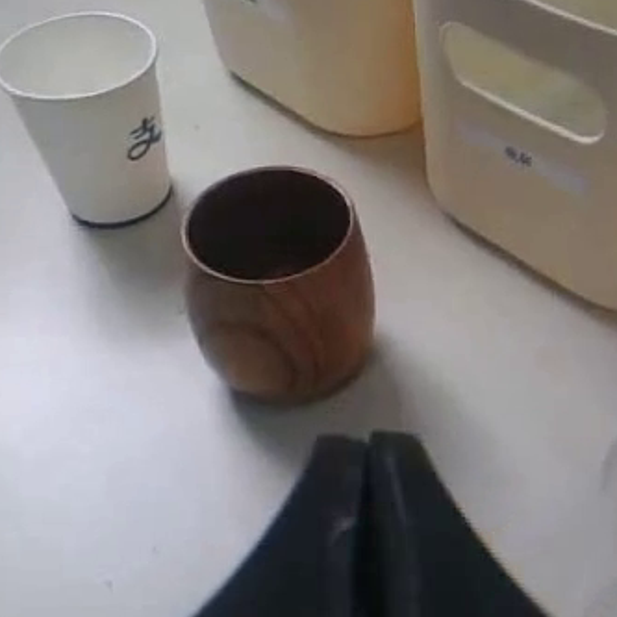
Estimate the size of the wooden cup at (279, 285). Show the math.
Physical span ≈ 9.4 cm
Edges: (272, 167), (287, 403)
Span in the image = sqrt((287 - 272)^2 + (403 - 167)^2) = 236 px
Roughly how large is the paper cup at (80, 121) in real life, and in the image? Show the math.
Physical span ≈ 10.1 cm
Edges: (70, 15), (91, 224)
Span in the image = sqrt((91 - 70)^2 + (224 - 15)^2) = 210 px
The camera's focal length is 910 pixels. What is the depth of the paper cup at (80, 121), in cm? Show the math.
Depth = focal length * physical span / span in the image = 910 * 10.1 / 210 = 43.8 cm
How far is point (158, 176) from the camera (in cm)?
45.3
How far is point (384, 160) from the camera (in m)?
0.488
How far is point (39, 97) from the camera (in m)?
0.393
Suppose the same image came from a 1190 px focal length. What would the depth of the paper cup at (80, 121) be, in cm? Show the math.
Depth = focal length * physical span / span in the image = 1190 * 10.1 / 210 = 57.2 cm
